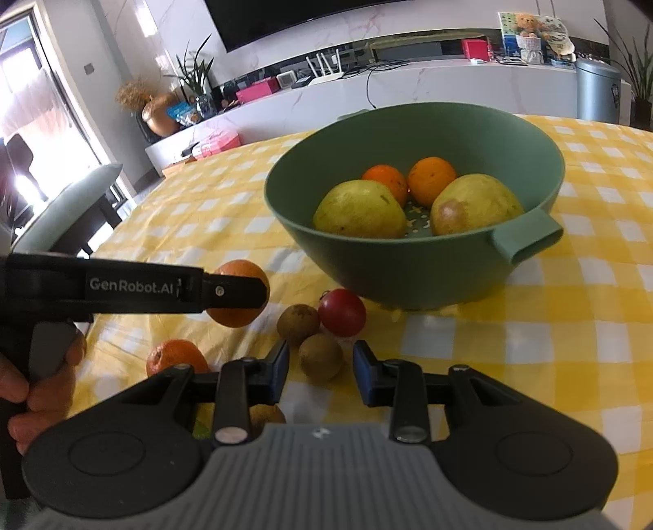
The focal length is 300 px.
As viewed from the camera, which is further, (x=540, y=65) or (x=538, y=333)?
(x=540, y=65)

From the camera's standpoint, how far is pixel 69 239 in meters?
0.649

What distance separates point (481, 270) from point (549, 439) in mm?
96

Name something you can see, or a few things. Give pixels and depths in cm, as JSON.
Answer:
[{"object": "red fruit", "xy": [341, 312], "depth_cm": 18.0}, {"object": "brown kiwi", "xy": [320, 358], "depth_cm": 15.9}]

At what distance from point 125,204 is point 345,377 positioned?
280.7 centimetres

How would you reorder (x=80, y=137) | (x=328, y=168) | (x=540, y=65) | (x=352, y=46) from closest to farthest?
(x=328, y=168), (x=540, y=65), (x=352, y=46), (x=80, y=137)

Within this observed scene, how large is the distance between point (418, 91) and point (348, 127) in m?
1.402

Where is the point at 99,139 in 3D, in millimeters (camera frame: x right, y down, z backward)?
(-1831, -1115, -1844)

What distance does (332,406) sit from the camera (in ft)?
0.525

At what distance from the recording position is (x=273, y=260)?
0.264 meters

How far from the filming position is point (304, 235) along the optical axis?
0.476 ft

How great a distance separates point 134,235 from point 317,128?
1.450m

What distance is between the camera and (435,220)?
7.12 inches

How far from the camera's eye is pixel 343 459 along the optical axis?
4.7 centimetres

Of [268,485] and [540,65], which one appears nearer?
[268,485]

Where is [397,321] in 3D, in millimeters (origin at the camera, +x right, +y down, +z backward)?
(47, 29, -185)

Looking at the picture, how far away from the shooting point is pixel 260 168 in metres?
0.436

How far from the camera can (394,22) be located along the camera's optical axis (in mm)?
1225
